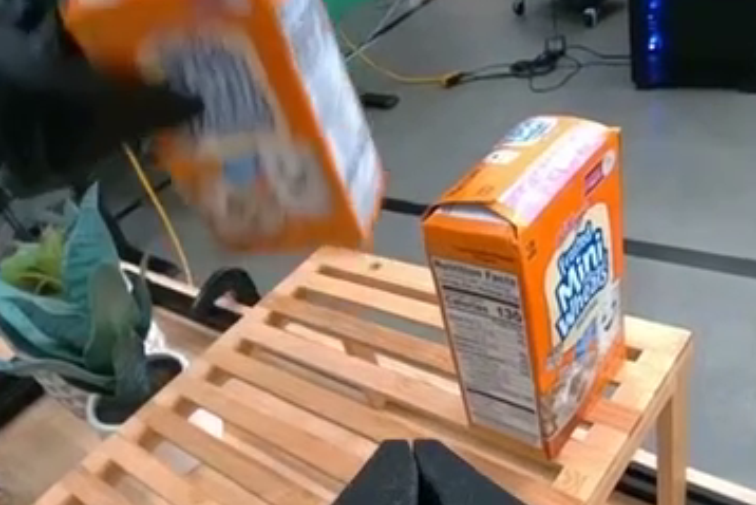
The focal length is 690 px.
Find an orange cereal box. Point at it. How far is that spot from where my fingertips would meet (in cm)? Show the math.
Where the fingertips would meet: at (418, 465), depth ≈ 10.9 cm
Orange cereal box: at (524, 220), depth ≈ 22.5 cm
Ahead = object depth − fingertip depth = 22.5 − 10.9 = 11.6 cm
Right of the fingertips ≈ 4.6 cm
Down from the fingertips ≈ -6.1 cm
Straight-line distance = √(ahead² + right² + down²) = √(11.6² + 4.6² + (-6.1)²) = 13.9 cm
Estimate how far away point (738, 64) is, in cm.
242.5
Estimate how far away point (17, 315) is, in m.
0.539
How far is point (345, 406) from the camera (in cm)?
36.6
